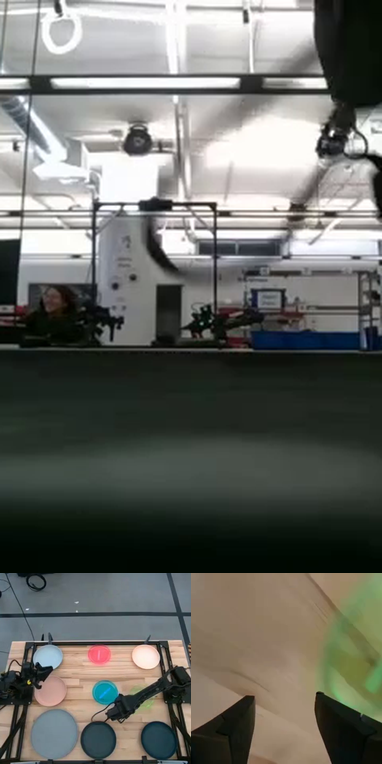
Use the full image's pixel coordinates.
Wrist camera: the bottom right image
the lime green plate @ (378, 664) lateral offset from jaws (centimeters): right 8.8
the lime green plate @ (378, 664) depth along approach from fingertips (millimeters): 54
